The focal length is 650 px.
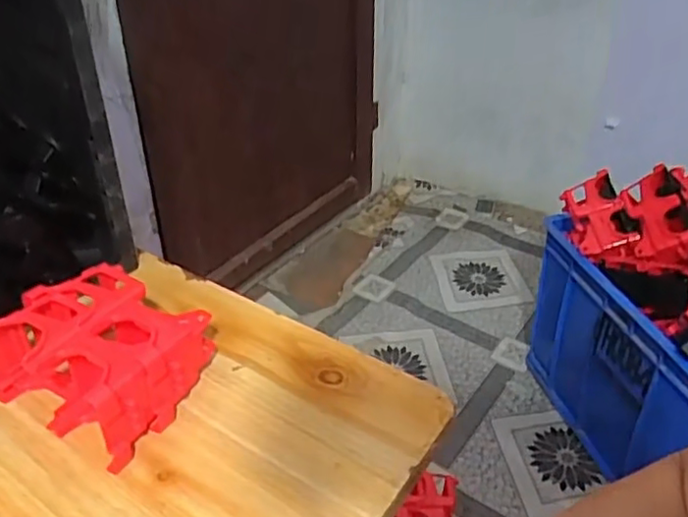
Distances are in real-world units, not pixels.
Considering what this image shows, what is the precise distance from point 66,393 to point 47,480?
0.082 m

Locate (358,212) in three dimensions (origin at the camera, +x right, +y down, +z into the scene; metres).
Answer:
(0.042, -0.130, 1.845)

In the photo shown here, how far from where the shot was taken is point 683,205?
41.38 inches

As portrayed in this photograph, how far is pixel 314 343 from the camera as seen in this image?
0.609 metres

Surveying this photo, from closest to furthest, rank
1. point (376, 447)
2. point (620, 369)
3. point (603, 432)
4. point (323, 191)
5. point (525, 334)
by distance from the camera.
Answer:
point (376, 447) < point (620, 369) < point (603, 432) < point (525, 334) < point (323, 191)

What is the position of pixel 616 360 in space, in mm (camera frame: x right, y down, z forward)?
(440, 164, 1054)

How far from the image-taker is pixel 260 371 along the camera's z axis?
22.64 inches

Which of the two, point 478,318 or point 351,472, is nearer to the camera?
point 351,472

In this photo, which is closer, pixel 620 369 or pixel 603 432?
pixel 620 369

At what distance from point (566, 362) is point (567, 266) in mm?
210

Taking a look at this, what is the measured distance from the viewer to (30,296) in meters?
0.538

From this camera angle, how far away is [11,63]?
66.8 centimetres

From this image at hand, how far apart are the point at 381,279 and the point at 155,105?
26.24 inches

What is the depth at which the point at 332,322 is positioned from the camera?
55.13 inches

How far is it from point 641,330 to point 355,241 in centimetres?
91.1

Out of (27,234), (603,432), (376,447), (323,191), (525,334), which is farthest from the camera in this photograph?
(323,191)

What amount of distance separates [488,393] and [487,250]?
52.5 cm

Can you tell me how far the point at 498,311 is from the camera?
4.977 feet

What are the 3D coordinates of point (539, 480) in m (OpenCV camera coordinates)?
(0.341, 0.386, 1.138)

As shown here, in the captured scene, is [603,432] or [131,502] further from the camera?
[603,432]

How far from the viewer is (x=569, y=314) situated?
47.04 inches

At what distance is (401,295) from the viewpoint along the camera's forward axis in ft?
5.027

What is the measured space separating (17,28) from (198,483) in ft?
1.542
